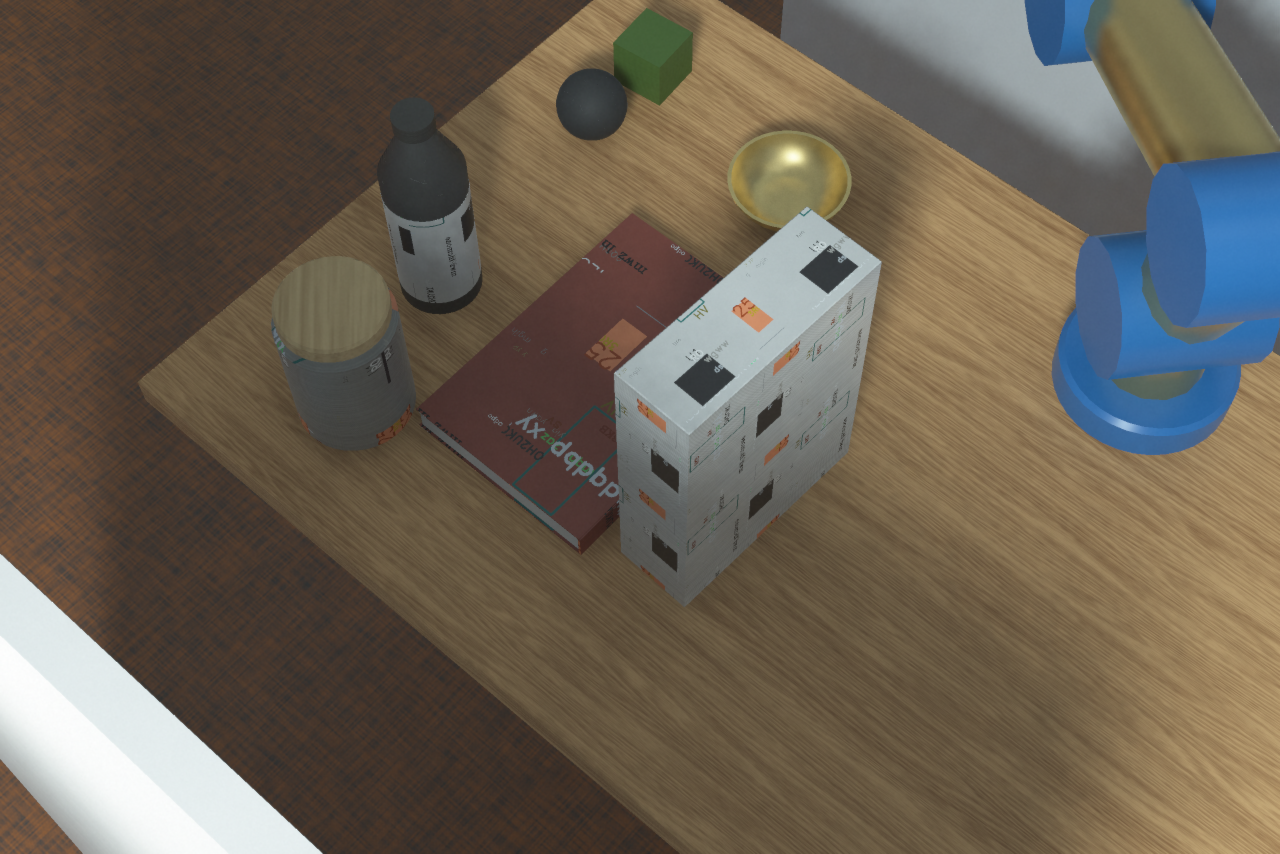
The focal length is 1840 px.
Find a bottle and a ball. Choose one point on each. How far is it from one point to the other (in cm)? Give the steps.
Bottle: at (429, 212), depth ≈ 128.4 cm
Ball: at (591, 104), depth ≈ 143.1 cm
Gap across the image ≈ 14.9 cm
Depth gap = 143.1 - 128.4 = 14.7 cm
Distance = √(gap across the image² + depth gap²) = √(14.9² + 14.7²) = 20.9 cm
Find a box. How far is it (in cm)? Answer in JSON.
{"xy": [742, 403], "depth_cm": 109.7}
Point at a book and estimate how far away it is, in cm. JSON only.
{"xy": [563, 381], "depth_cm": 133.3}
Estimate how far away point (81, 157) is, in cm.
231.4
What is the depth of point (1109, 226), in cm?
176.1
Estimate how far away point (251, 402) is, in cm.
135.4
